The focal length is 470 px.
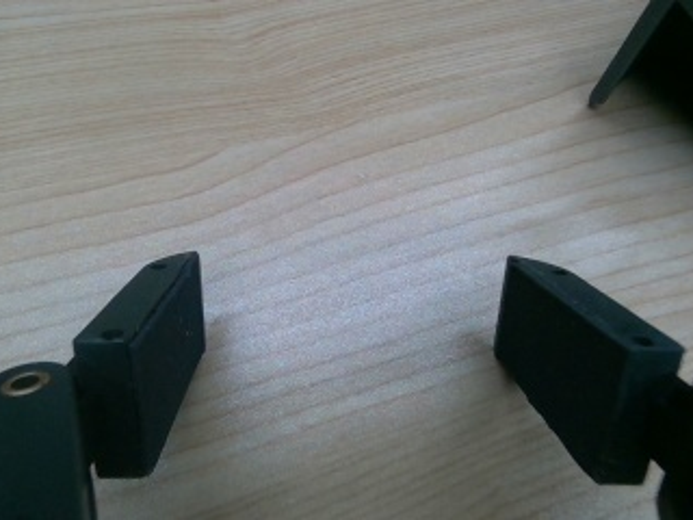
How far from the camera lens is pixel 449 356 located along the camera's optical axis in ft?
0.367

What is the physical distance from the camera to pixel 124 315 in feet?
0.218

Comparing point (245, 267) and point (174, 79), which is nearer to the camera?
point (245, 267)

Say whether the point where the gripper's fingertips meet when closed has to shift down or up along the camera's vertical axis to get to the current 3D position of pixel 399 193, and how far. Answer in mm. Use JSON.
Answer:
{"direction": "up", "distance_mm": 26}

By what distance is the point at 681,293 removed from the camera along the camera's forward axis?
0.410ft

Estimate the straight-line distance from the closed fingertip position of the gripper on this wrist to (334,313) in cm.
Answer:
0.6

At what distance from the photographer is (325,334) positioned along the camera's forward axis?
0.112 metres

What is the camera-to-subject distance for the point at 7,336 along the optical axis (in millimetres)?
103

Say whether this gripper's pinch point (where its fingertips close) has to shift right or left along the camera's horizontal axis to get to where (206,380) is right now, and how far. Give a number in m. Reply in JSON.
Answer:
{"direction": "left", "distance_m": 0.031}

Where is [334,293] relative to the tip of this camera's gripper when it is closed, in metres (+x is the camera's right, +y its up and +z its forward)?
(-0.003, -0.001, 0.003)

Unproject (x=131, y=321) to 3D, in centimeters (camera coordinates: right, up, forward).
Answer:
(-3.1, -0.9, 6.5)

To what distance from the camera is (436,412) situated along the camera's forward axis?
10.6cm

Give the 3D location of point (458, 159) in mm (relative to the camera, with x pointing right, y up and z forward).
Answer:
(32, 29, 140)

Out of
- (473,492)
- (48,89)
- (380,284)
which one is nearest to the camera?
(473,492)

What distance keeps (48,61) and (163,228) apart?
8.0 centimetres

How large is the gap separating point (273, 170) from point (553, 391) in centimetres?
8.9

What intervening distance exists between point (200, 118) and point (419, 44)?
0.079m

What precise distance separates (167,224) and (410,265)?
0.212ft

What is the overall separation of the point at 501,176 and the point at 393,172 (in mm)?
31

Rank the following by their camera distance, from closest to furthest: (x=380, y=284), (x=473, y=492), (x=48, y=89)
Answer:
(x=473, y=492)
(x=380, y=284)
(x=48, y=89)

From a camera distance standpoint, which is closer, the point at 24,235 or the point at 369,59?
the point at 24,235

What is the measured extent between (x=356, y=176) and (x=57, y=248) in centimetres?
8.2

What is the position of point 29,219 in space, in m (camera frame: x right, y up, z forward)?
(-0.085, 0.011, 0.118)

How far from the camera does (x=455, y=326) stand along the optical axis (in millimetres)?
116

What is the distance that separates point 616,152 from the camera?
0.146m

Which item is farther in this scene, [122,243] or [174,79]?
[174,79]

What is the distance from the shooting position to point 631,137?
0.492 feet
